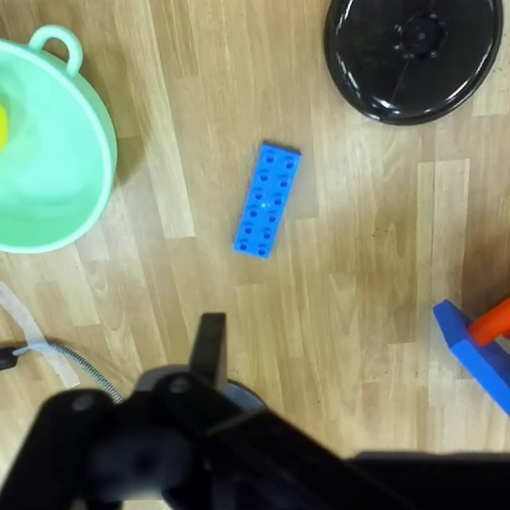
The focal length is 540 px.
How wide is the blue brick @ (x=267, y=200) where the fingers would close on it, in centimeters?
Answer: 3.3 cm wide.
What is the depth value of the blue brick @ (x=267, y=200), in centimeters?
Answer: 44.1 cm or so.
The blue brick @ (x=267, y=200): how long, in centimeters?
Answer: Roughly 9.8 cm at its longest.
